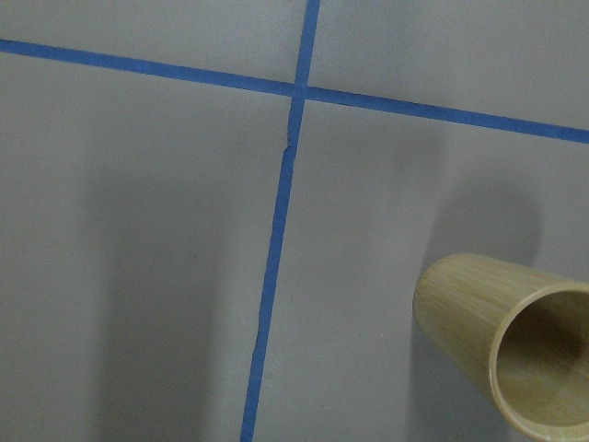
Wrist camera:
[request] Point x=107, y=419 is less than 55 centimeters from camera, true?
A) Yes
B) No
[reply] A)
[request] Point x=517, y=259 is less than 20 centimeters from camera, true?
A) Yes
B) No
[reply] B)
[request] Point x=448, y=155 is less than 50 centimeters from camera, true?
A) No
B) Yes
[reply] B)
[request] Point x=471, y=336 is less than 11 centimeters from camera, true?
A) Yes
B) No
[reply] B)
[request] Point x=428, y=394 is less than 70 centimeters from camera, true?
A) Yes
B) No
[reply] A)
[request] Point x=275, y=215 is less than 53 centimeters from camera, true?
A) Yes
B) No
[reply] A)
